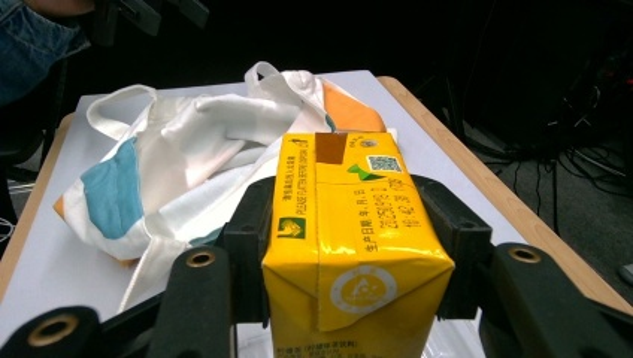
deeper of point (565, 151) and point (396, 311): point (565, 151)
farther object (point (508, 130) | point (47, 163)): point (508, 130)
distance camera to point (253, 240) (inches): 2.6
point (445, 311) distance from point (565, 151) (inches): 75.7
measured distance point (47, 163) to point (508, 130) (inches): 65.6
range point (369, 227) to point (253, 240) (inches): 1.0
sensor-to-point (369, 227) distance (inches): 2.8
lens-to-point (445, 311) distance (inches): 3.0
